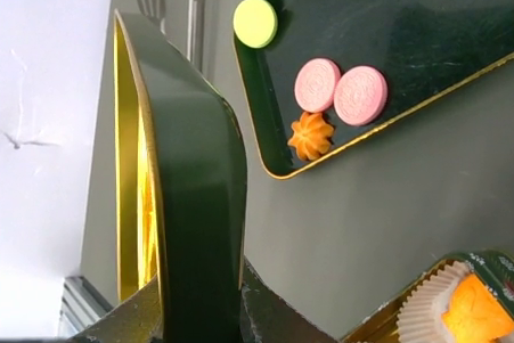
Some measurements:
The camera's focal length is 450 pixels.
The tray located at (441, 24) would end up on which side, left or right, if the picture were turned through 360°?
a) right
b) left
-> a
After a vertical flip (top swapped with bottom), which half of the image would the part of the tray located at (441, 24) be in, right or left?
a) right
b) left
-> a
